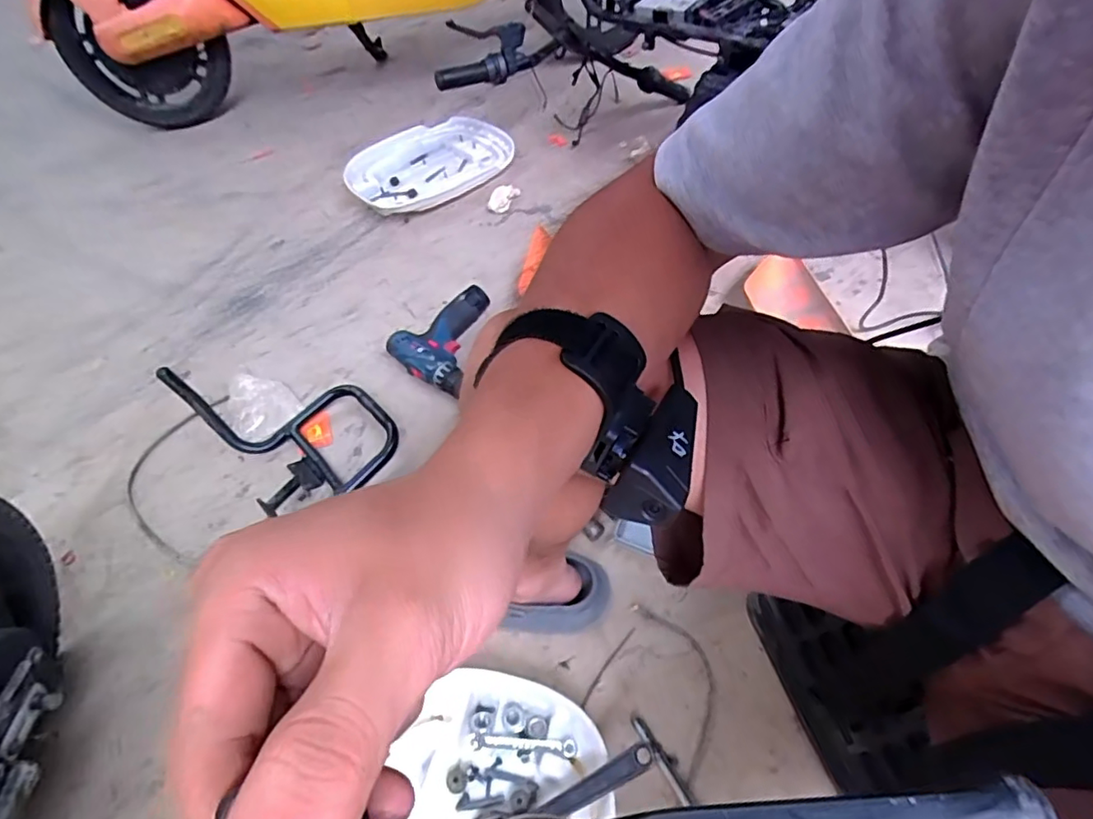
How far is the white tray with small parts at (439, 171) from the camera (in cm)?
125.6
